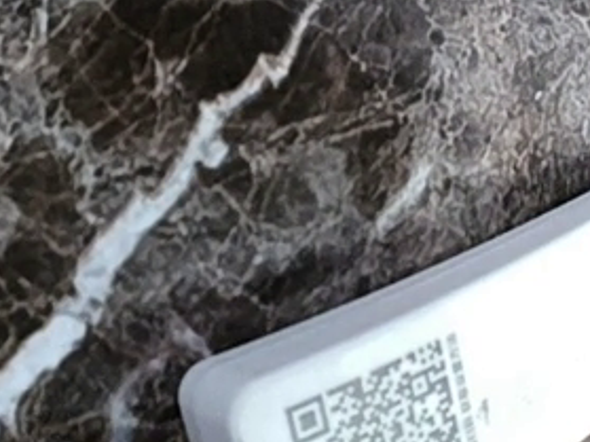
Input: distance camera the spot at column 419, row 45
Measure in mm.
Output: 128
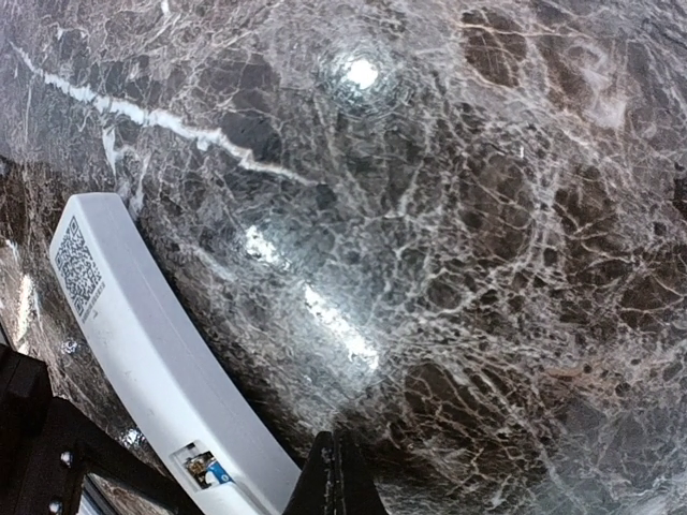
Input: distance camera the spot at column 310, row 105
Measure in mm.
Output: 85
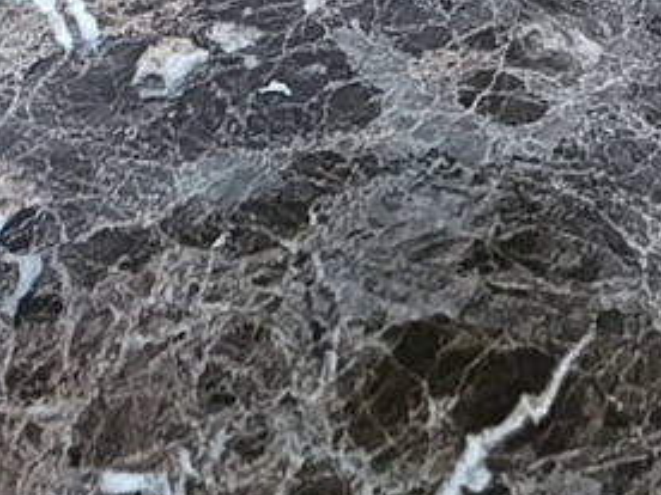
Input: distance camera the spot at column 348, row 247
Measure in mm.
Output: 150
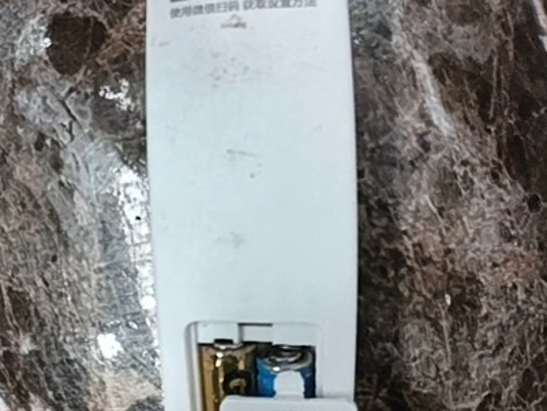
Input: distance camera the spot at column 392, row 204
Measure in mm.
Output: 93
